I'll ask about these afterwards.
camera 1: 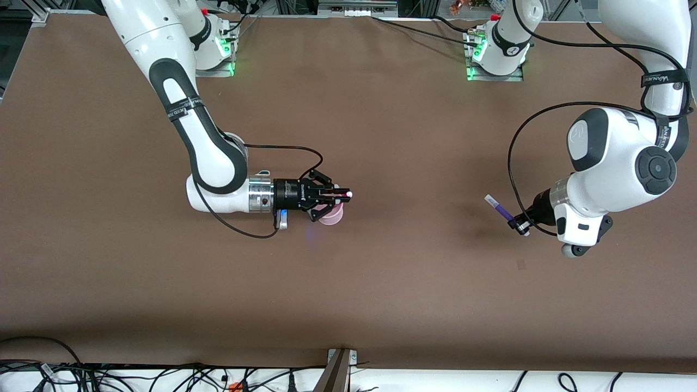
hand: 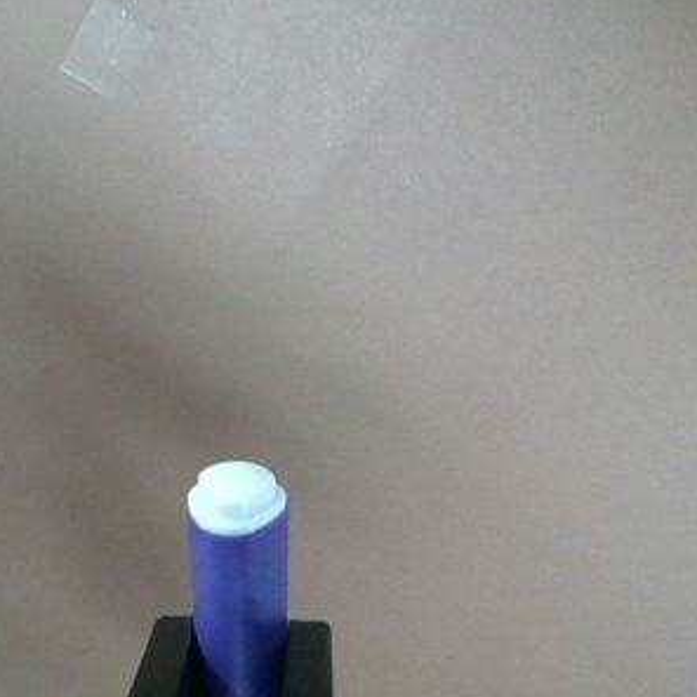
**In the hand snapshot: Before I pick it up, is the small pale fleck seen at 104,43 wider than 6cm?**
no

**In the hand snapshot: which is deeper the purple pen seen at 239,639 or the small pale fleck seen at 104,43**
the small pale fleck

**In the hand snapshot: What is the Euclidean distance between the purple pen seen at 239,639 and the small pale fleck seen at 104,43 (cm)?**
~25.4cm

